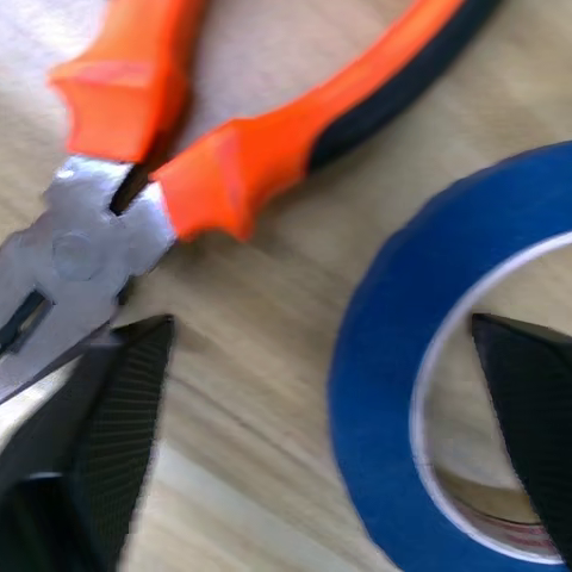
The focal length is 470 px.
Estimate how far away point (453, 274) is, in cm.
9.6
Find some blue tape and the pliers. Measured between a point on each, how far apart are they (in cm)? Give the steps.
Blue tape: pixel (547, 193), depth ≈ 9.4 cm
Pliers: pixel (47, 297), depth ≈ 9.2 cm
Difference across the image ≈ 10.2 cm
Depth difference = 9.4 − 9.2 = 0.2 cm
Total distance = √(difference across the image² + depth difference²) = √(10.2² + 0.2²) = 10.2 cm
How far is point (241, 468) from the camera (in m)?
0.122
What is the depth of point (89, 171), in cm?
8.6
